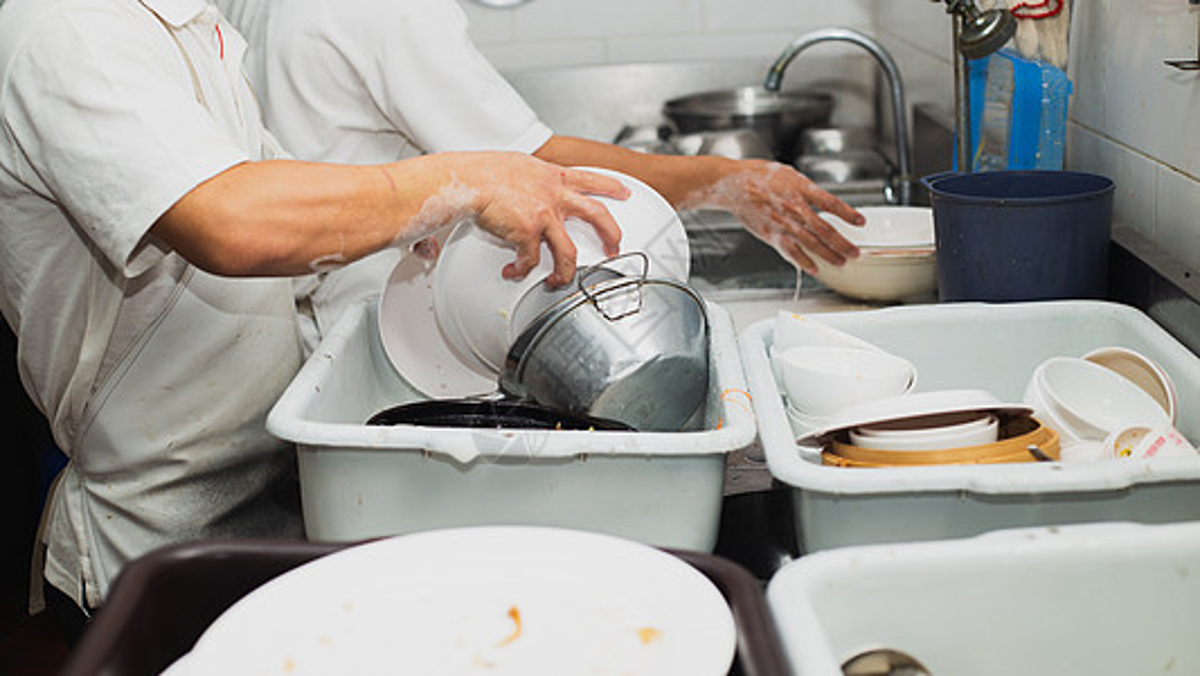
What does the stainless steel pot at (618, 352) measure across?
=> 0.6 ft
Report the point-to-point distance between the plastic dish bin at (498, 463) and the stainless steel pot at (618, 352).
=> 0.6 ft
